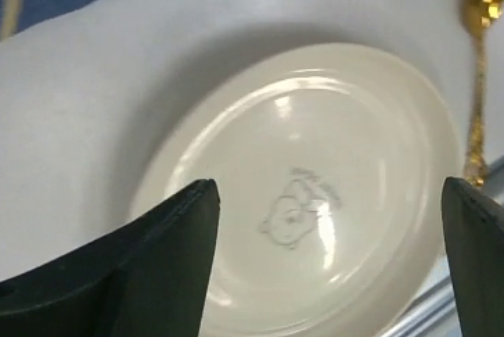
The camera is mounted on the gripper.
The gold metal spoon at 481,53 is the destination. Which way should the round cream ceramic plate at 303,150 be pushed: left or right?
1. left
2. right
2.
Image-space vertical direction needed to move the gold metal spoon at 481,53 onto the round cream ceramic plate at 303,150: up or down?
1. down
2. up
1.
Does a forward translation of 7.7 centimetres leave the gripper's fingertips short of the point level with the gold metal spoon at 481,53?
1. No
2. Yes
2.
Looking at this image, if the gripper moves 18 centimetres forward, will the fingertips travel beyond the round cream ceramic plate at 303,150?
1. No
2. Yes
2.
